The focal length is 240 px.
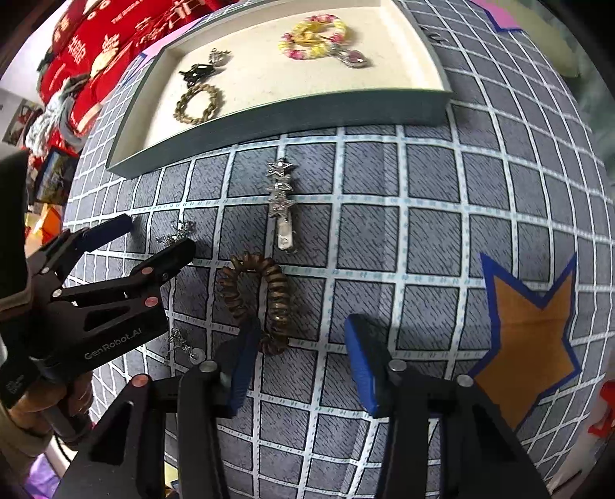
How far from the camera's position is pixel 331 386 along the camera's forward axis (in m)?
0.126

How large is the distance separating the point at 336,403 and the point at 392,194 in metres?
0.128

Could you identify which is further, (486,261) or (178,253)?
(178,253)

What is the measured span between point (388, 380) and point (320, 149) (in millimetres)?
132

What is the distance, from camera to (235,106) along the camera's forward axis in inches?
6.20

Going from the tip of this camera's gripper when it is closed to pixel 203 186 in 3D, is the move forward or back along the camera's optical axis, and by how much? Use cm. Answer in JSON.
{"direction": "forward", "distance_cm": 3.1}

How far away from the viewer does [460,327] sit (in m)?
0.108

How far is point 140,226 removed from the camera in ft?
0.584

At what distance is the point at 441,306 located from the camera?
113 mm

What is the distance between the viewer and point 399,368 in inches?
2.75

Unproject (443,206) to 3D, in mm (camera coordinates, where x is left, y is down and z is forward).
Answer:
(-82, -32, 116)

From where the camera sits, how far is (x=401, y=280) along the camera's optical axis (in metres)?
0.120

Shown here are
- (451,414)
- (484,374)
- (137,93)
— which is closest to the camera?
(451,414)

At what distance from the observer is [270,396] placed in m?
0.135

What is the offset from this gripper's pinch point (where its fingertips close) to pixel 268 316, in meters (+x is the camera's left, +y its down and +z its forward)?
(0.021, -0.004, 0.009)

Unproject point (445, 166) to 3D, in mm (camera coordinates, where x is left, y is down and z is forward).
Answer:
(-88, -59, 116)

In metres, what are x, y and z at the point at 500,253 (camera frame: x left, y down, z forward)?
(-0.118, -0.005, 0.104)

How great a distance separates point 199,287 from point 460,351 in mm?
173

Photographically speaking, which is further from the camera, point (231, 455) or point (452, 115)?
point (231, 455)

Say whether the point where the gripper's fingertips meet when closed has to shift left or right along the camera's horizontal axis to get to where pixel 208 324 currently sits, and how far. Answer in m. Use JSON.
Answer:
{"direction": "left", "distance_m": 0.065}

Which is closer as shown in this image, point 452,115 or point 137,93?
point 452,115

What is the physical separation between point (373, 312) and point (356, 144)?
0.334 ft

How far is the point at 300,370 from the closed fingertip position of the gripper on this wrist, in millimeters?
28

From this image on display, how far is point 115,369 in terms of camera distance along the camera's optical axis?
0.186 metres

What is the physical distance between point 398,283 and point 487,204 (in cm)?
7.7

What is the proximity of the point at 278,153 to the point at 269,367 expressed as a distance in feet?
0.455

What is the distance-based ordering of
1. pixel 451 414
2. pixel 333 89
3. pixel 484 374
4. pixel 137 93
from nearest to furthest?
pixel 451 414 < pixel 484 374 < pixel 333 89 < pixel 137 93
